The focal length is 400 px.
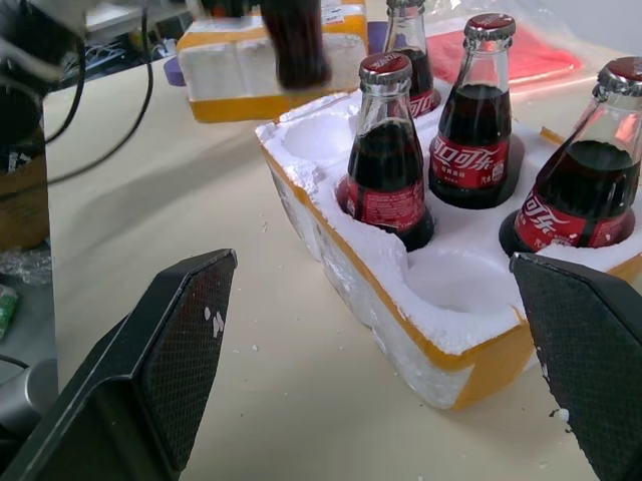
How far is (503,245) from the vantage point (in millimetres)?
235

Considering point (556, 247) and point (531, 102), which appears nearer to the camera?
point (556, 247)

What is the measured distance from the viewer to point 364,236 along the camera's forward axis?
0.23m

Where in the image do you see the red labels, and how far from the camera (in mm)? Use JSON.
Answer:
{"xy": [471, 154], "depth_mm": 243}

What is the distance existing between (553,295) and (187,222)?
372mm

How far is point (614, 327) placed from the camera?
0.213ft

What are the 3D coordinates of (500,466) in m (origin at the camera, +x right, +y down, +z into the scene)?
(0.101, 0.125, 0.215)

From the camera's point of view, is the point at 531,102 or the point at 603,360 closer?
the point at 603,360

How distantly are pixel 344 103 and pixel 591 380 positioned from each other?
295 millimetres

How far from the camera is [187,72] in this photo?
1.607 ft

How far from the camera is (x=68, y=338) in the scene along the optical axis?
1.079 ft

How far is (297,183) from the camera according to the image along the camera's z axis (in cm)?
27.0

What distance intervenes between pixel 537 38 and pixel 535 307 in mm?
608

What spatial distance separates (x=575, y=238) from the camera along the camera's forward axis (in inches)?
7.97

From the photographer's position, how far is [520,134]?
270 mm

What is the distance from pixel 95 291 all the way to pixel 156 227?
85 mm

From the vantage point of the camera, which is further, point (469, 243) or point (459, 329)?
point (469, 243)

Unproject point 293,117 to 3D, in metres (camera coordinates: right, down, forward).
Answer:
(-0.019, -0.101, 0.326)
